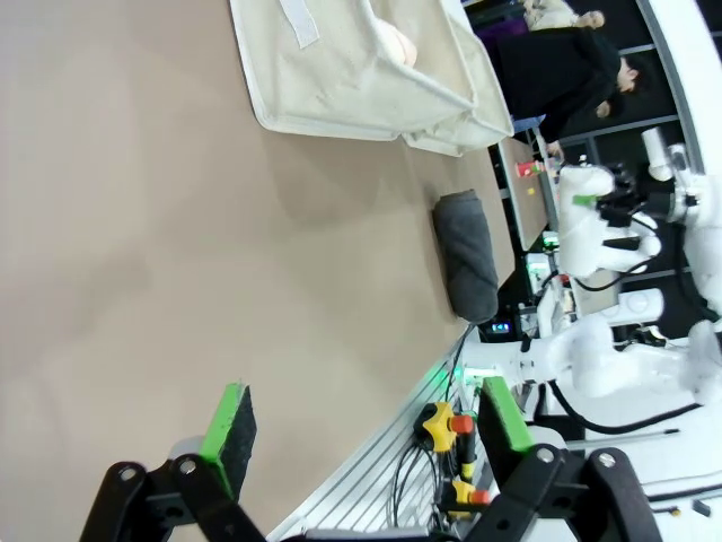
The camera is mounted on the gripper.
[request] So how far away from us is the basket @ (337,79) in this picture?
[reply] It's about 30.8 cm away.
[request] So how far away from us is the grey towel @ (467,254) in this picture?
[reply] It's about 60.6 cm away.
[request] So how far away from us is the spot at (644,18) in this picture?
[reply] It's about 287.1 cm away.
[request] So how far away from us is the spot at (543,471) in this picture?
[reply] It's about 8.5 cm away.
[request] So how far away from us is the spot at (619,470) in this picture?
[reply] It's about 8.0 cm away.
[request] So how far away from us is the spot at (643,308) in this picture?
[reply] It's about 290.7 cm away.
